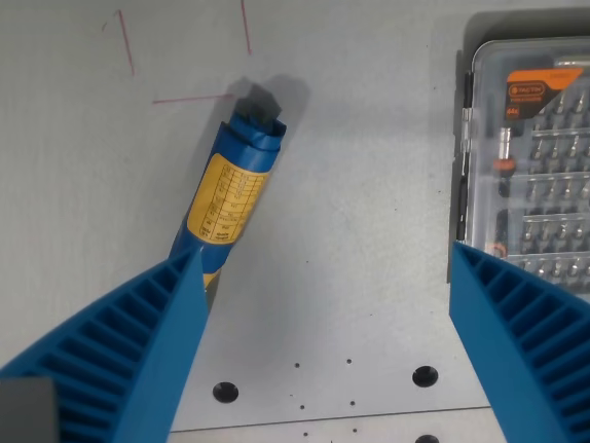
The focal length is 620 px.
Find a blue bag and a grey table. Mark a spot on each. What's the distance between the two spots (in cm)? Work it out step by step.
Blue bag: at (231, 190), depth ≈ 33.9 cm
Grey table: at (349, 185), depth ≈ 37.5 cm
Difference across the image ≈ 6.6 cm
Depth difference = 37.5 - 33.9 = 3.6 cm
Straight-line distance = √(difference across the image² + depth difference²) = √(6.6² + 3.6²) = 7.5 cm
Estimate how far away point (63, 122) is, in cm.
35.5
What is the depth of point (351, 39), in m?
0.339
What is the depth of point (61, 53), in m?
0.339
